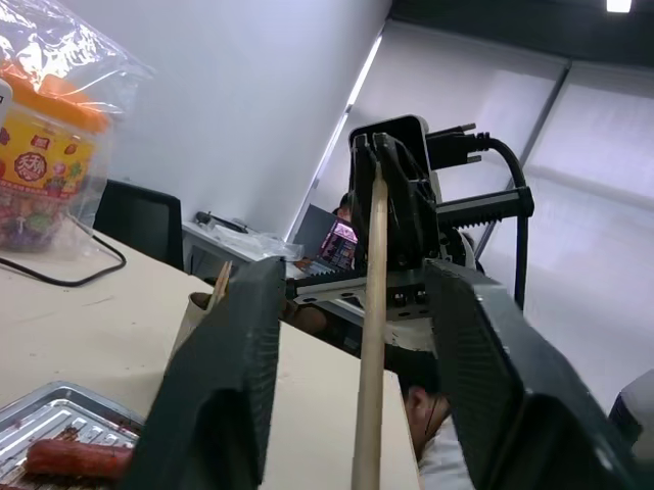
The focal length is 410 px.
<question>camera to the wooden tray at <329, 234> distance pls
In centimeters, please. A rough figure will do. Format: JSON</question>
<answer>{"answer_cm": null}</answer>
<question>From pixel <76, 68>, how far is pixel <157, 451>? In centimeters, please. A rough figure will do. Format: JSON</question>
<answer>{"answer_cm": 64}</answer>
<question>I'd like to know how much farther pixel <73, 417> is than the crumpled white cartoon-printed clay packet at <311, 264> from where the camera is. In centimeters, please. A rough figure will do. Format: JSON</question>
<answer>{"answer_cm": null}</answer>
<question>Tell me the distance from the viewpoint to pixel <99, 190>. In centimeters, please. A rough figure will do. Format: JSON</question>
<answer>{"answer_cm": 62}</answer>
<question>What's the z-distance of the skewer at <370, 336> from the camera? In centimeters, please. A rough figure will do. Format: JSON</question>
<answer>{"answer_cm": 10}</answer>
